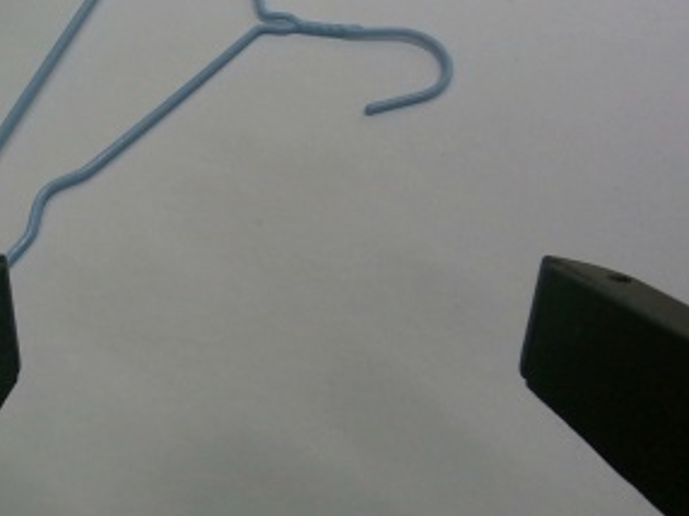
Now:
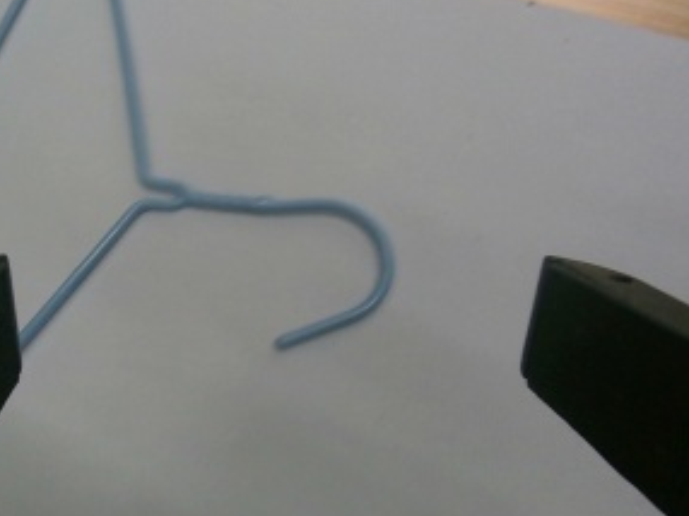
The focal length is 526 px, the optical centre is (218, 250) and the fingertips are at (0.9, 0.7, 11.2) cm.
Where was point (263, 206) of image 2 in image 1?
[355, 31]
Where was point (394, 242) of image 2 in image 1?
[453, 58]
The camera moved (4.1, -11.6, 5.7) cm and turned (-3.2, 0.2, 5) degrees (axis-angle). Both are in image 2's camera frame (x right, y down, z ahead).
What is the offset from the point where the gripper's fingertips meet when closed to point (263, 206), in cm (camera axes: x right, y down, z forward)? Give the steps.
Match in image 1: (355, 31)
Lens distortion: small
Corrected for the turn = (355, 31) rotated by (3.2, -0.2, -5) degrees = (335, -16)
Disparity in y = -16 - 206 = -222 px
Pixels from centre = -16 - 250 = -266 px
Depth = (focal length * move down - pixels from centre * move ahead) / disparity = (526 * (-11.6) - (-266) * 5.7) / (-222) = (-6101.6 - (-1516.2)) / (-222) = -4585.4 / (-222) = 20.7 cm
Right of the camera = (x - centre x) * depth / focal length = (263 - 218) * 20.7 / 526 = 1.8 cm
Down from the camera = (y - centre y) * depth / focal length = (206 - 250) * 20.7 / 526 = -1.7 cm
From the fingertips = (right, down, depth) - fingertips = (1.8, -1.7, 20.7) - (0.9, 0.7, 11.2) = (0.9, -2.4, 9.5) cm
Would the fingertips close on that exact spot? no
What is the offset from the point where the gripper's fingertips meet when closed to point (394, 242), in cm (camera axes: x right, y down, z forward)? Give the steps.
Match in image 1: (453, 58)
Lens distortion: small
Corrected for the turn = (453, 58) rotated by (3.2, -0.2, -5) degrees = (437, 4)
Disparity in y = 4 - 242 = -238 px
Pixels from centre = 4 - 250 = -246 px
Depth = (focal length * move down - pixels from centre * move ahead) / disparity = (526 * (-11.6) - (-246) * 5.7) / (-238) = (-6101.6 - (-1402.2)) / (-238) = -4699.4 / (-238) = 19.7 cm
Right of the camera = (x - centre x) * depth / focal length = (394 - 218) * 19.7 / 526 = 6.6 cm
Down from the camera = (y - centre y) * depth / focal length = (242 - 250) * 19.7 / 526 = -0.3 cm
From the fingertips = (right, down, depth) - fingertips = (6.6, -0.3, 19.7) - (0.9, 0.7, 11.2) = (5.7, -1.0, 8.5) cm
Would the fingertips close on that exact spot? no
